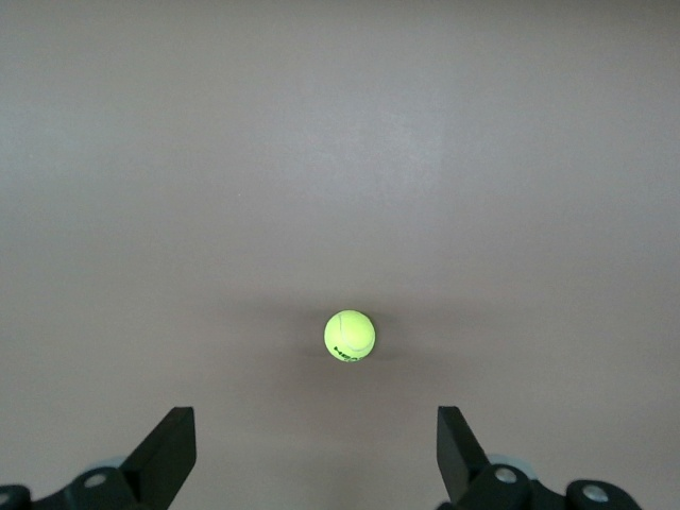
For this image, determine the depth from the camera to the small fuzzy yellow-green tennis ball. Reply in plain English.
Somewhere near 50.6cm.
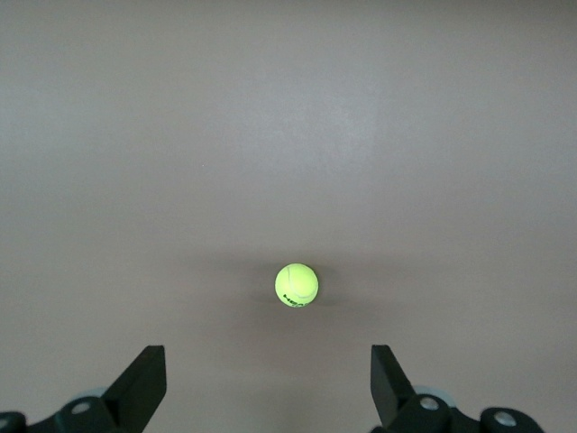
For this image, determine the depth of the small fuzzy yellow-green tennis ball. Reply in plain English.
Somewhere near 50.5cm.
